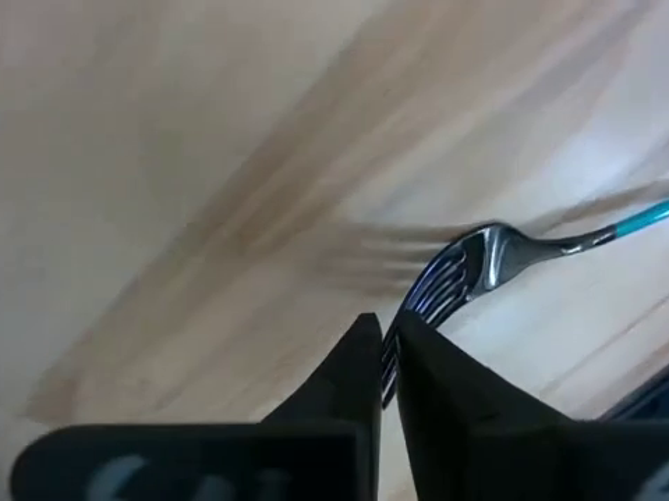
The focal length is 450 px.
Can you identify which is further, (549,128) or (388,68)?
(549,128)

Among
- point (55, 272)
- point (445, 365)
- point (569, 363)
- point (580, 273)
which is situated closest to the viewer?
point (445, 365)

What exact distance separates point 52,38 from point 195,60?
0.074 ft

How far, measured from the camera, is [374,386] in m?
0.07

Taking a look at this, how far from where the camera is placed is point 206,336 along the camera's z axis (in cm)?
12.0

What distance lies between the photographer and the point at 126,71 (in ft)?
0.27

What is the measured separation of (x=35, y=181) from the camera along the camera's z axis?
85 mm

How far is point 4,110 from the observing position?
0.08 m

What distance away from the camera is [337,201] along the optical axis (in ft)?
0.36

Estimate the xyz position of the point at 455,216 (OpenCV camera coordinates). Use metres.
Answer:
(0.034, -0.010, 0.127)

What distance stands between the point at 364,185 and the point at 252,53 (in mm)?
40

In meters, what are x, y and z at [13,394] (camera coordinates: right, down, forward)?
(-0.078, 0.035, 0.109)

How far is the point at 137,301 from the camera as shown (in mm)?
107

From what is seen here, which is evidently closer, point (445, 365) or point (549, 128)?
point (445, 365)

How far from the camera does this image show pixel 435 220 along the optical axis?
12.6cm

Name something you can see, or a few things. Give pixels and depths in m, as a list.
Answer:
- blue-handled fork [548, 244]: 0.145 m

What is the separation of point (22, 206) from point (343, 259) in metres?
0.07

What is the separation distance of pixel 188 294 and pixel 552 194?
109mm
